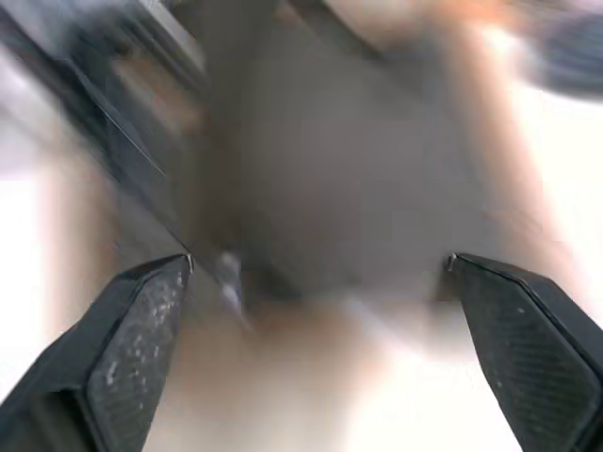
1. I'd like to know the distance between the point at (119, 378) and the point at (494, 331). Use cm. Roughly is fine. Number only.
7
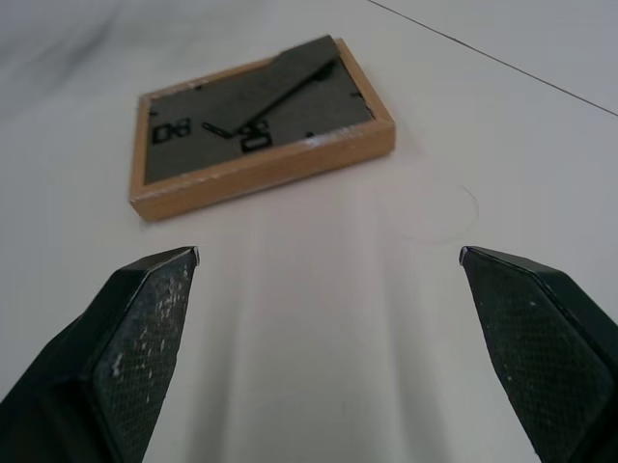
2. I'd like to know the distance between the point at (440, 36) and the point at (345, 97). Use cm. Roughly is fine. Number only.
12
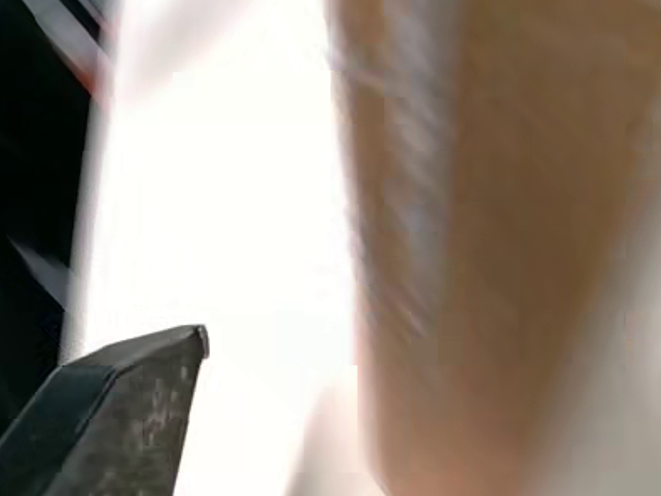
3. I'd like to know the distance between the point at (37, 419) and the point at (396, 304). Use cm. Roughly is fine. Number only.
4
